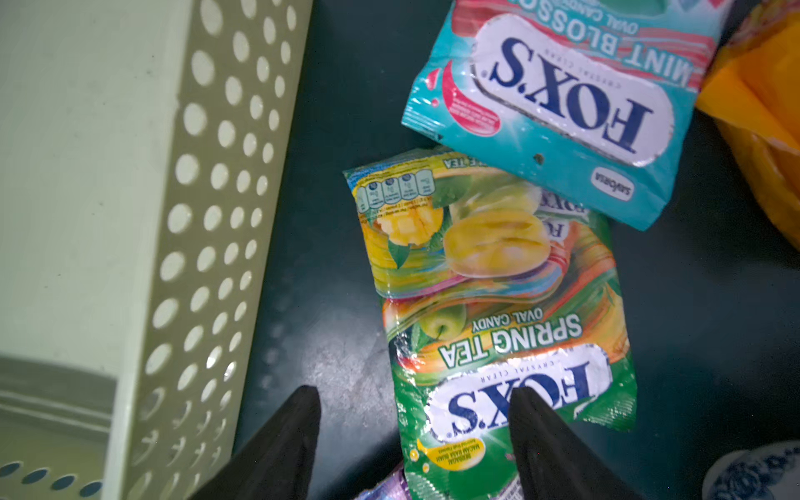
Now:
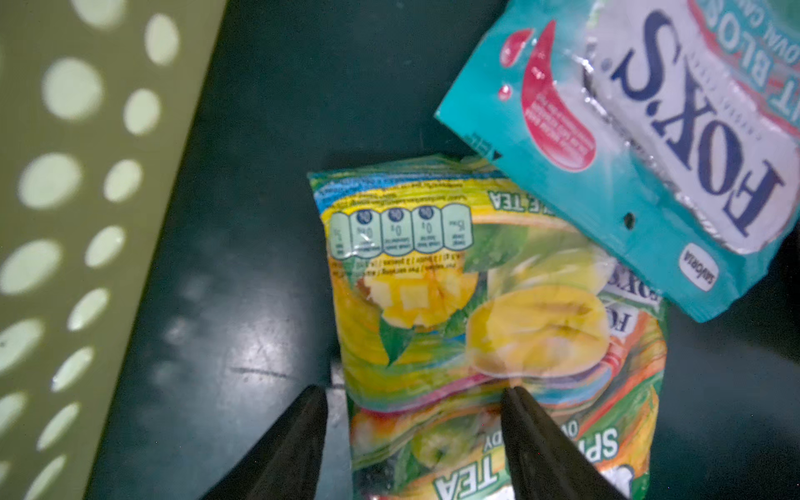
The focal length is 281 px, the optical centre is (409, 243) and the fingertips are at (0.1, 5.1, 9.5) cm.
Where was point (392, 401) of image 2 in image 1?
[403, 292]
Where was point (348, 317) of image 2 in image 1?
[372, 244]
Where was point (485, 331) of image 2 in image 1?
[455, 245]
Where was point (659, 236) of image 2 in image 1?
[568, 166]
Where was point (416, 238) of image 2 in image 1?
[402, 192]
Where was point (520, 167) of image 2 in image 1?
[454, 140]
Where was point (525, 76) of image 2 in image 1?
[443, 90]
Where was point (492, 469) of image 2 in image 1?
[482, 347]
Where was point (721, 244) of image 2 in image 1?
[621, 163]
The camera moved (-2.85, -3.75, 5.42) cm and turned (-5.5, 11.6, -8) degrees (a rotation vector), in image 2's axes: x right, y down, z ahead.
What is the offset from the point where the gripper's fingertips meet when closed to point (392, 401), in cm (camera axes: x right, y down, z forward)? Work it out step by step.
In image 1: (403, 292)
Lens distortion: small
With the camera's turn undone = (403, 292) rotated by (5.5, -11.6, 8) degrees = (341, 260)
Shift in y = 260 - 401 = -141 px
Pixels from centre = 260 - 243 = 17 px
Depth = (focal length * move down - pixels from centre * move ahead) / shift = (281 * (-3.75) - 17 * 5.42) / (-141) = (-1053.75 - 92.14) / (-141) = -1145.89 / (-141) = 8.1 cm
Right of the camera ≈ -0.5 cm
Down from the camera ≈ 4.3 cm
From the fingertips = (right, down, depth) - fingertips = (-0.5, 4.3, 8.1) - (0.1, 5.1, 9.5) = (-0.6, -0.8, -1.4) cm
Between the fingers? maybe
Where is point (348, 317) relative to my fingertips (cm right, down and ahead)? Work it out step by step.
In image 1: (372, 244)
Lens distortion: small
With the camera's turn undone = (372, 244) rotated by (5.5, -11.6, 8) degrees = (314, 207)
Shift in y = 207 - 317 = -110 px
Pixels from centre = 207 - 243 = -36 px
Depth = (focal length * move down - pixels from centre * move ahead) / shift = (281 * (-3.75) - (-36) * 5.42) / (-110) = (-1053.75 - (-195.12)) / (-110) = -858.63 / (-110) = 7.8 cm
Right of the camera = (x - centre x) * depth / focal length = (348 - 409) * 7.8 / 281 = -1.7 cm
Down from the camera = (y - centre y) * depth / focal length = (317 - 243) * 7.8 / 281 = 2.1 cm
From the fingertips = (right, down, depth) - fingertips = (-1.7, 2.1, 7.8) - (0.1, 5.1, 9.5) = (-1.8, -3.0, -1.7) cm
Between the fingers? no
